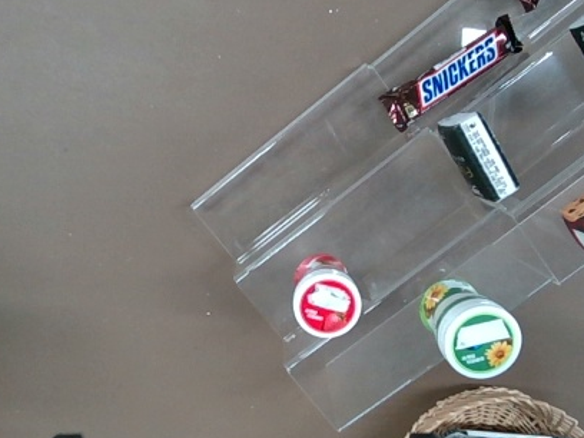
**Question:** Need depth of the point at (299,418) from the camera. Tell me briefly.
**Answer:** Roughly 0.634m from the viewpoint.

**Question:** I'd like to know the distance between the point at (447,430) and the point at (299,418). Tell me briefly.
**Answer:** Roughly 0.160m in a straight line.

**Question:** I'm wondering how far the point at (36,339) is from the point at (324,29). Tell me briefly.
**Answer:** 0.449m

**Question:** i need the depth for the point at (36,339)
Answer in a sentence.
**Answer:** It's 0.617m away.

